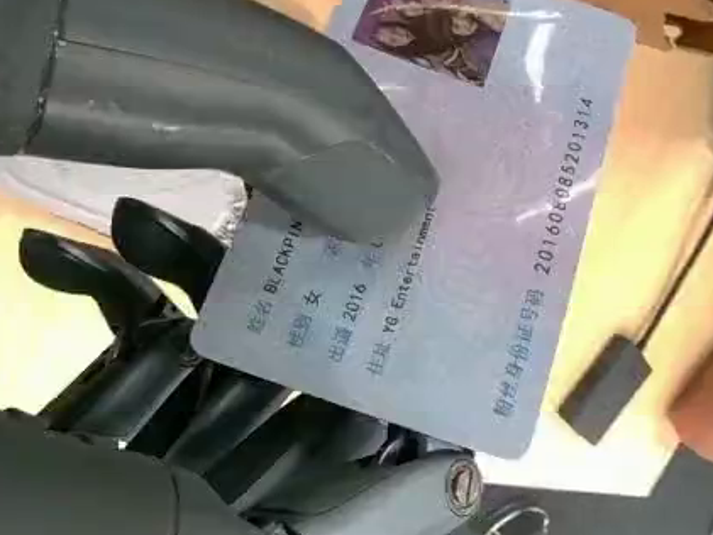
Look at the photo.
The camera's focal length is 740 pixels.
The spot at pixel (309, 300) is how far from the camera?
1: 12.6 cm
2: 8.7 cm
3: 6.0 cm
4: 4.1 cm
Answer:
1: 12.6 cm
The spot at pixel (439, 292) is how far from the camera?
1: 61.0 cm
2: 27.8 cm
3: 133.8 cm
4: 12.7 cm
Answer:
4: 12.7 cm
What is the depth value of the spot at pixel (77, 312)?
1: 27.1 cm
2: 16.0 cm
Answer:
1: 27.1 cm
